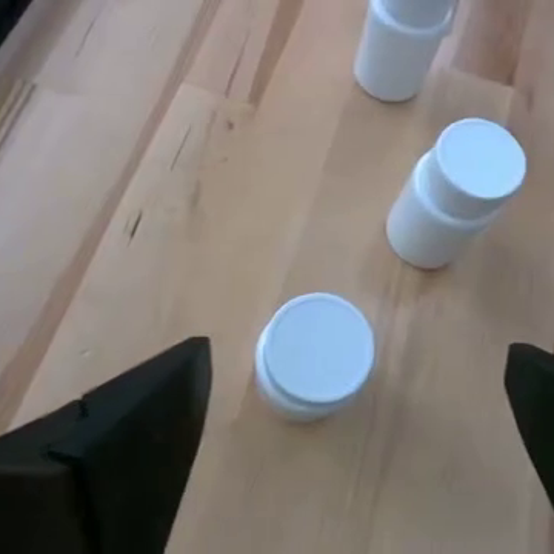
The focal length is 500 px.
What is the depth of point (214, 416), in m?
0.214
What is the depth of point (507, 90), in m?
0.291
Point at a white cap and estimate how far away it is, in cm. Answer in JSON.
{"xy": [316, 348], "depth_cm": 15.7}
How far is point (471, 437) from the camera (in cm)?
22.2
